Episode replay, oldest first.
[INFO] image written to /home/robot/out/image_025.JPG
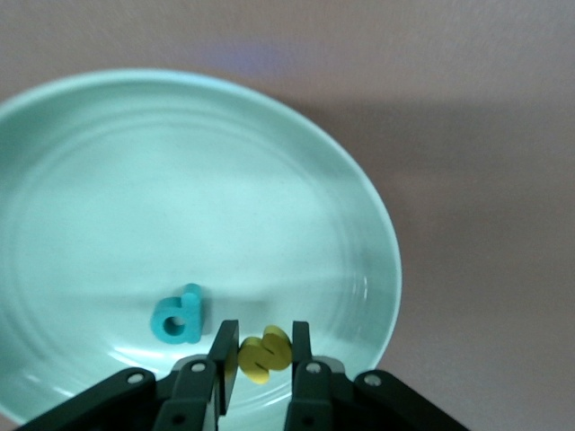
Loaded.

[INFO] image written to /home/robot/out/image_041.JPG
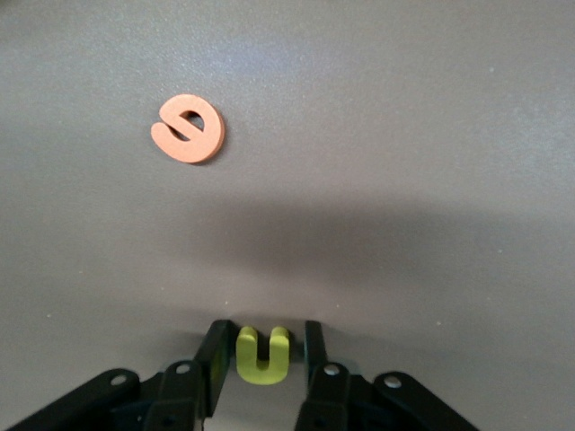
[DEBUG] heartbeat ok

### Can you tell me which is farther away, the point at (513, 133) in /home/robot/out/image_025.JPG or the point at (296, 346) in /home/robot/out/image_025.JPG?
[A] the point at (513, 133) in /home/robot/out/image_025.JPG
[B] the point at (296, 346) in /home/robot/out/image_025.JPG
[A]

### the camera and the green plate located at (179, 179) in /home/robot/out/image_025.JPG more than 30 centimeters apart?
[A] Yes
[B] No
[B]

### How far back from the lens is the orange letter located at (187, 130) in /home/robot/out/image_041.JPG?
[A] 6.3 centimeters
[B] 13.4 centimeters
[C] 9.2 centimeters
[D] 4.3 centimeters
[B]

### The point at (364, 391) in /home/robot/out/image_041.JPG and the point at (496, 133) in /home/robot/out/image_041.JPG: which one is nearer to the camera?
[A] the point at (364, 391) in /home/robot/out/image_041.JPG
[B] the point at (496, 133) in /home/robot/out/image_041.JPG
[A]

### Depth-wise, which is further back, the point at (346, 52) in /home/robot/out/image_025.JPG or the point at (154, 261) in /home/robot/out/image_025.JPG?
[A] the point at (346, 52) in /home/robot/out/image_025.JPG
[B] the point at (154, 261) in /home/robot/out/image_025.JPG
[B]

